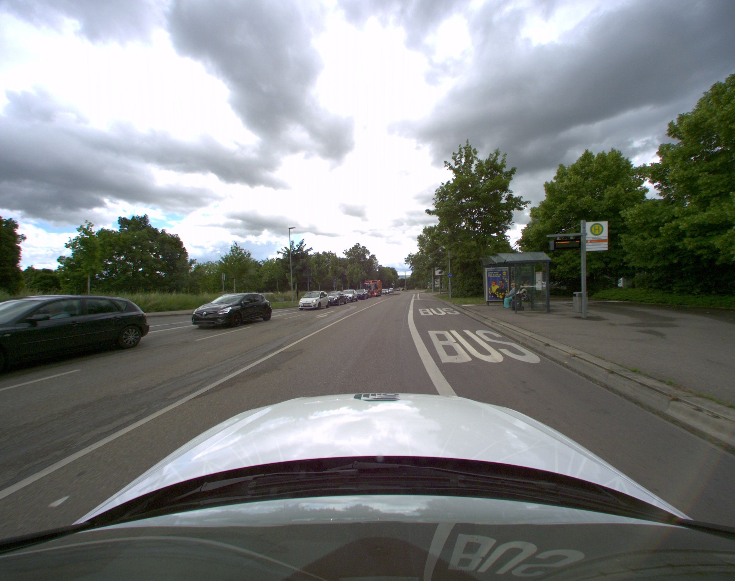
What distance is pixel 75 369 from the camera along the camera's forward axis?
5258 millimetres

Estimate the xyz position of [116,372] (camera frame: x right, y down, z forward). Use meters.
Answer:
(-4.69, 1.51, 5.04)

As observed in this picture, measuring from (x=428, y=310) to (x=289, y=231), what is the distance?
1882cm

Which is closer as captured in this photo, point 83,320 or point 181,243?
point 83,320

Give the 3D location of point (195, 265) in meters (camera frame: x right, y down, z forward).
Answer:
(-18.16, -2.32, 28.25)

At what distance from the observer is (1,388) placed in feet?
14.2

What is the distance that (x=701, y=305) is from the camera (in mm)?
13251

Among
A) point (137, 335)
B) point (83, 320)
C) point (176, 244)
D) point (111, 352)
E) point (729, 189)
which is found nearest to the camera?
point (83, 320)

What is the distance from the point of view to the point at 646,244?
48.9 feet

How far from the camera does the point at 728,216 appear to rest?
35.4 ft

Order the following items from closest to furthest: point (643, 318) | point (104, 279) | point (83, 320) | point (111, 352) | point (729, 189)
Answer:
point (83, 320) → point (111, 352) → point (643, 318) → point (729, 189) → point (104, 279)

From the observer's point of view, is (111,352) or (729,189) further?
(729,189)

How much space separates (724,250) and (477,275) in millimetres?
14934

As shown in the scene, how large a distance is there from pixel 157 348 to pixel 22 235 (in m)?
26.1

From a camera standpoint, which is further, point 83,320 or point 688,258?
point 688,258

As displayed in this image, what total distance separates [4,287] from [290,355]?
26.9m

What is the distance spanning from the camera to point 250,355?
635 cm

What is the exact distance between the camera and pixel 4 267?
18678mm

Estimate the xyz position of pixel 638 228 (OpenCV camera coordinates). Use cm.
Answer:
(1638, -364, 1694)

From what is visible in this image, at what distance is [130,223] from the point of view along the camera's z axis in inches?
1081

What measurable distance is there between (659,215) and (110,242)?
1564 inches

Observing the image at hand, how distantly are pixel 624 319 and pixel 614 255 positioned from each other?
1385cm

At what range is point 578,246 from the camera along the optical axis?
9608 mm
